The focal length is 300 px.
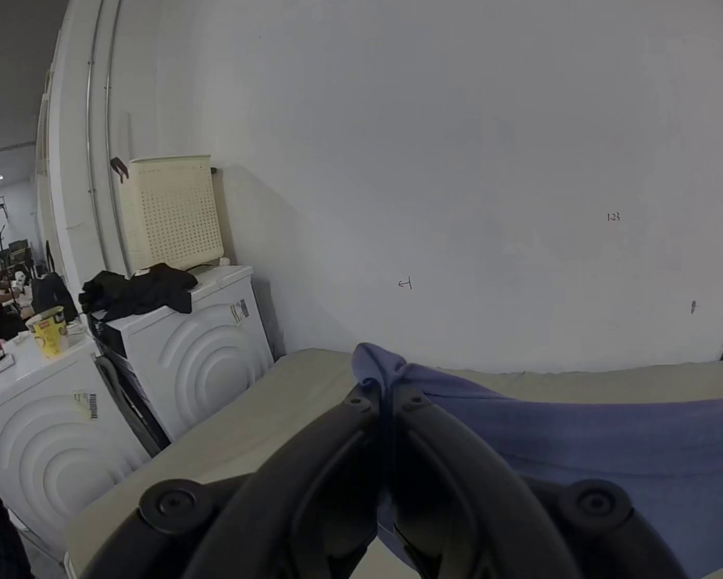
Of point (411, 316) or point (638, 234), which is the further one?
point (411, 316)

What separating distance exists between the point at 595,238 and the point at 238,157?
1.332m

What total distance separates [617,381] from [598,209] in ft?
1.642

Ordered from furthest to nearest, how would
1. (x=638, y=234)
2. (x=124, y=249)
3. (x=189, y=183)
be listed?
(x=124, y=249), (x=189, y=183), (x=638, y=234)

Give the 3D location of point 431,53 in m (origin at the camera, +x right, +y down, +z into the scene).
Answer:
(0.192, -0.667, 0.642)

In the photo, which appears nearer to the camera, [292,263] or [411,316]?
[411,316]

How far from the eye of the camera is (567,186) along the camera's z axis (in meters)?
0.620

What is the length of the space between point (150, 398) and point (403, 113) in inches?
45.27

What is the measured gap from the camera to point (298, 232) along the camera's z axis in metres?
1.088

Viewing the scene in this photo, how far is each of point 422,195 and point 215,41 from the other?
1.248 meters

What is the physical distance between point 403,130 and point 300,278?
68.2 cm

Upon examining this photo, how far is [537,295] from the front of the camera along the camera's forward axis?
76.4 centimetres

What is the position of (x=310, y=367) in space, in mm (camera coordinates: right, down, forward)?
(-181, 273, 1011)

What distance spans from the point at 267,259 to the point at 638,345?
1.420 metres

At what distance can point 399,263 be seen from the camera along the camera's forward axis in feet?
3.078

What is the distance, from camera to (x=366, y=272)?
1009 mm

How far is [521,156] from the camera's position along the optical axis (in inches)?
25.66

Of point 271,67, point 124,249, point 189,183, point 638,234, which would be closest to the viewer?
point 638,234

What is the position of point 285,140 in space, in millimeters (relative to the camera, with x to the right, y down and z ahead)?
(-288, -539, 970)

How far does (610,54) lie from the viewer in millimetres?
408

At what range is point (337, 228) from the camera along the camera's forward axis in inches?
39.34

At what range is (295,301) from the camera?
1.226 m

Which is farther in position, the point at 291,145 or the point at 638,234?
the point at 291,145
